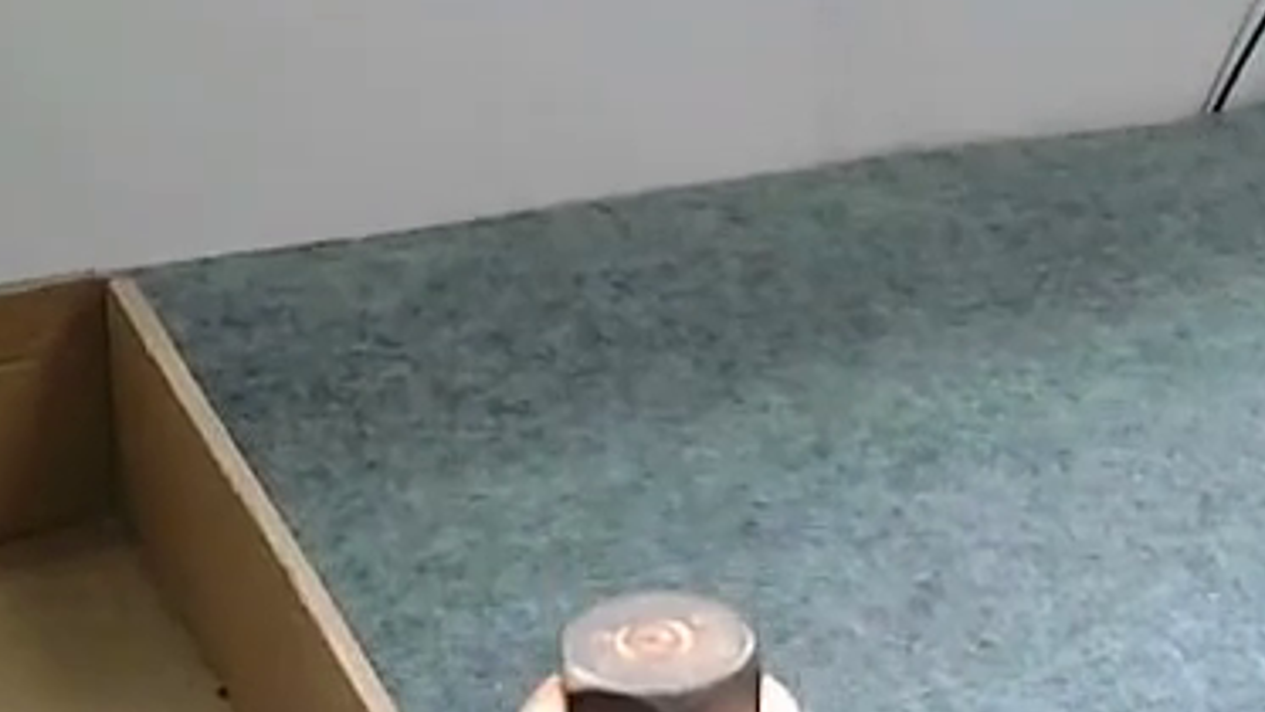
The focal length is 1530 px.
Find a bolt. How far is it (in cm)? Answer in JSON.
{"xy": [659, 673], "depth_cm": 11.5}
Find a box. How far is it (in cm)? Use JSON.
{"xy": [32, 605], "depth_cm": 32.7}
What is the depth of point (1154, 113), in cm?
66.2
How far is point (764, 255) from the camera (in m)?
0.51
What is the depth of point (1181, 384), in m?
0.50
